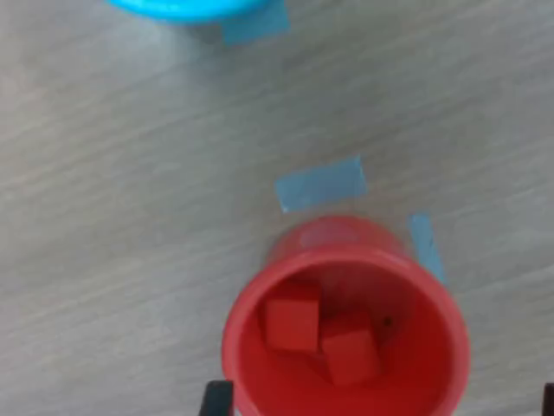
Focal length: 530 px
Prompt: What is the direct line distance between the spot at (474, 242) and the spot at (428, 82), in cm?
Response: 8.2 cm

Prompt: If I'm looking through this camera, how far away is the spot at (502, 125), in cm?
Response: 24.7 cm

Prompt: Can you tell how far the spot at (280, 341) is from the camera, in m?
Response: 0.253 m

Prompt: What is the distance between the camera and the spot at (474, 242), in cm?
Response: 26.4 cm

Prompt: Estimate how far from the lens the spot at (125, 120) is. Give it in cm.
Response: 26.1 cm

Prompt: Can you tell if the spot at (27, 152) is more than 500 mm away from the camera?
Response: no

